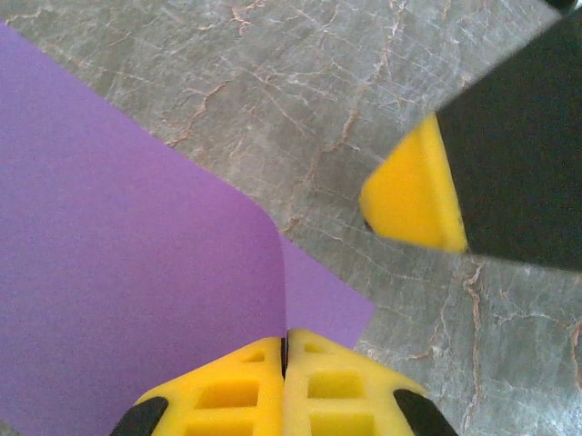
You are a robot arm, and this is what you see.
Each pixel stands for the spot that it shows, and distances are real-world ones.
What is the direct line distance between the spot at pixel <29, 371> and the spot at pixel <517, 251>? 0.137 meters
What's the distance to the spot at pixel <436, 288> from the camera position? 0.159 meters
Pick the farther one: the spot at pixel <454, 262> or the spot at pixel <20, 51>. The spot at pixel <454, 262>
